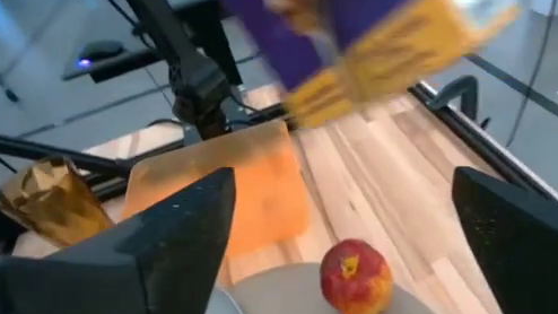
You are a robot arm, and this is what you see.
horizontal and vertical gripper correction for the red apple: 3.1cm to the right, then 21.9cm down.
the red apple axial distance ahead of gripper: 18.1cm.
